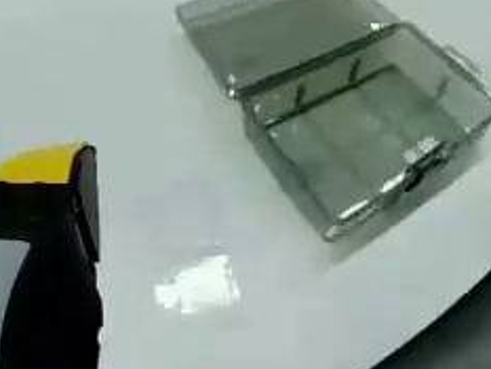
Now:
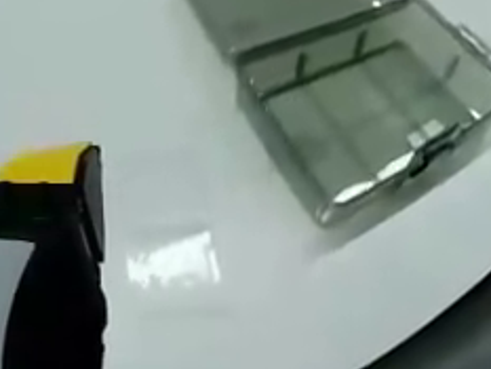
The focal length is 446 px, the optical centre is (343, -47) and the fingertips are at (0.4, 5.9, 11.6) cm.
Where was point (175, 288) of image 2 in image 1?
[196, 305]
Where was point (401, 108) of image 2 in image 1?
[396, 128]
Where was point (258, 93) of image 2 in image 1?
[262, 123]
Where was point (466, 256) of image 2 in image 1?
[462, 262]
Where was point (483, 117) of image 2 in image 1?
[472, 131]
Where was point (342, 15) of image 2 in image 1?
[336, 45]
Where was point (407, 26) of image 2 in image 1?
[398, 50]
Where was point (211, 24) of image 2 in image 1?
[214, 61]
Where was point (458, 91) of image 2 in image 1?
[448, 108]
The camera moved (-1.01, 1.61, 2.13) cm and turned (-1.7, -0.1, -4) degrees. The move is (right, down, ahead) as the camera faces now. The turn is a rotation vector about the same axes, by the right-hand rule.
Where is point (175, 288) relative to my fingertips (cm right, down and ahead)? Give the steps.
In image 1: (196, 305)
Lens distortion: too large to triangulate
Depth: about 17.2 cm
Right of the camera: about -8.8 cm
Down from the camera: about 17.6 cm
From the fingertips = (right, down, depth) - fingertips = (-8.8, 17.6, 17.2) - (0.4, 5.9, 11.6) = (-9.2, 11.7, 5.6) cm
If I closed now, would that point be between the fingertips? no
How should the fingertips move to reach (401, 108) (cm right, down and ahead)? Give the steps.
In image 1: (396, 128)
Lens distortion: significant, but it mostly cancels in the depth
Without the rotation = (396, 128) rotated by (1.7, 0.1, 4) degrees = (384, 116)
Parallax in x = 384 - 401 = -17 px
Pixels from centre = 384 - 343 = 41 px
Depth = (focal length * move right - pixels from centre * move ahead) / parallax = (446 * (-1.01) - 41 * 2.13) / (-17) = (-450.46 - 87.33) / (-17) = -537.79 / (-17) = 31.6 cm
Right of the camera: about 4.3 cm
Down from the camera: about 11.6 cm
From the fingertips = (right, down, depth) - fingertips = (4.3, 11.6, 31.6) - (0.4, 5.9, 11.6) = (3.9, 5.7, 20.0) cm
If I closed now, would that point be between the fingertips? no
